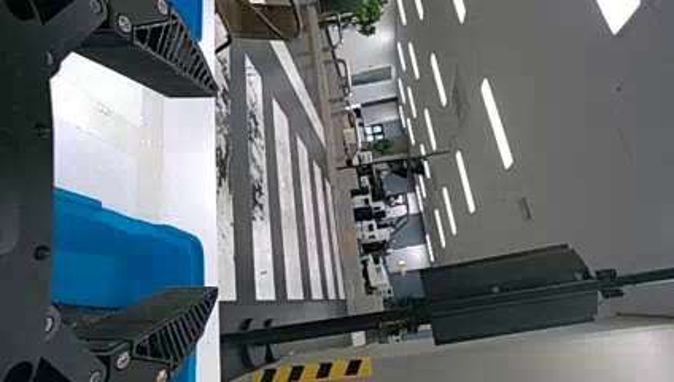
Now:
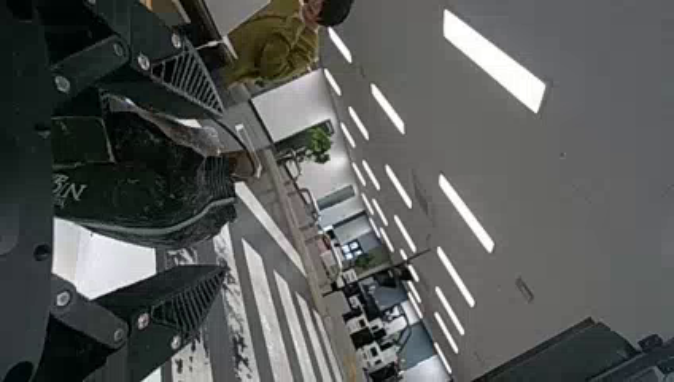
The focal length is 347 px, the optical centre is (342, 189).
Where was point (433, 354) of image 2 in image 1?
[422, 242]
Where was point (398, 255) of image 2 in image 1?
[417, 149]
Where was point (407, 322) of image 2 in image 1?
[408, 211]
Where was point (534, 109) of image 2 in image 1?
[615, 29]
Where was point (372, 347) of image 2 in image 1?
[370, 224]
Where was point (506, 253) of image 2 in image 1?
[520, 173]
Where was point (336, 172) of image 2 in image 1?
[378, 49]
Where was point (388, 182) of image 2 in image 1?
[429, 72]
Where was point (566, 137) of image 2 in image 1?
[633, 71]
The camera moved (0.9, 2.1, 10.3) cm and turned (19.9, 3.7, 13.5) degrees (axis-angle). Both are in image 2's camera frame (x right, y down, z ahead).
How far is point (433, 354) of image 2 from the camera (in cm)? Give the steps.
Match in image 1: (422, 242)
Lens distortion: small
With the camera's turn undone = (422, 242) rotated by (-19.9, -3.7, -13.5) degrees = (433, 354)
Shift in x = 433 - 433 = 0 px, too small to triangulate
Estimated depth ~ 869.2 cm
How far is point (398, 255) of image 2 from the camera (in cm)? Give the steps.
Match in image 1: (417, 149)
Lens distortion: small
With the camera's turn undone = (417, 149) rotated by (-19.9, -3.7, -13.5) degrees = (398, 256)
Shift in y = 256 - 255 = 1 px, too small to triangulate
Estimated depth ~ 843.5 cm
